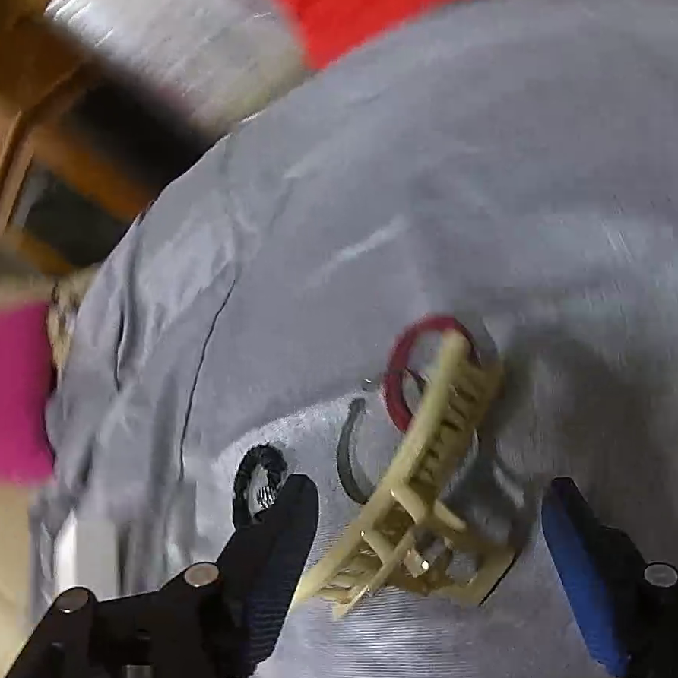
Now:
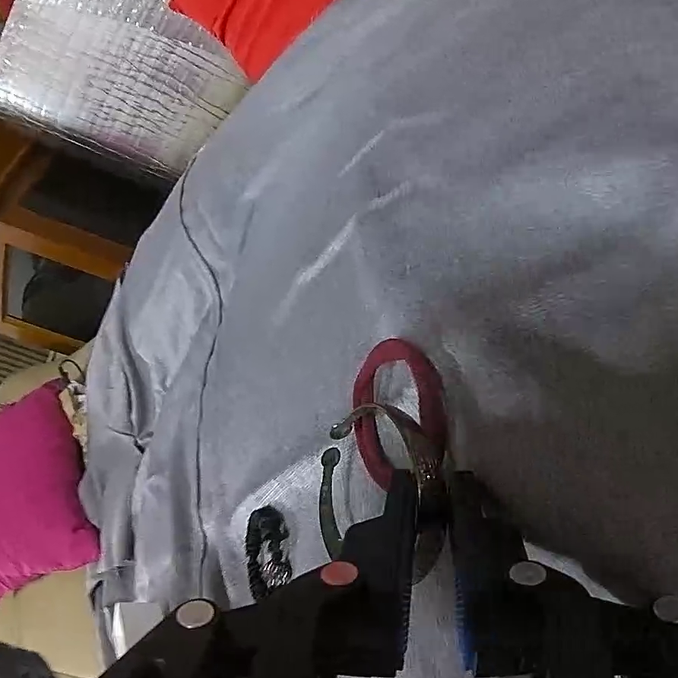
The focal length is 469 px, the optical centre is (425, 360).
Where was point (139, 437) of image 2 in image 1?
[120, 373]
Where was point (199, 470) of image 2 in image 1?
[190, 408]
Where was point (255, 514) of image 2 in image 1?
[253, 450]
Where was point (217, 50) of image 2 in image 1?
[288, 30]
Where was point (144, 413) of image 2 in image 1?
[132, 351]
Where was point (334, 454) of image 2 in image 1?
[361, 402]
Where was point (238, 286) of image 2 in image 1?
[263, 251]
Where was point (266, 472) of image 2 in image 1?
[274, 412]
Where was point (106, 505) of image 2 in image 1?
[69, 431]
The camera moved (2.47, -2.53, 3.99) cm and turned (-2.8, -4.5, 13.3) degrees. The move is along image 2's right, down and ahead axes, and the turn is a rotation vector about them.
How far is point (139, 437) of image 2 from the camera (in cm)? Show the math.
In image 1: (120, 373)
Lens distortion: too large to triangulate
Depth ~ 58.3 cm
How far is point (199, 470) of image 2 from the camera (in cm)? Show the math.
In image 1: (190, 408)
Lens distortion: too large to triangulate
Depth ~ 34.6 cm
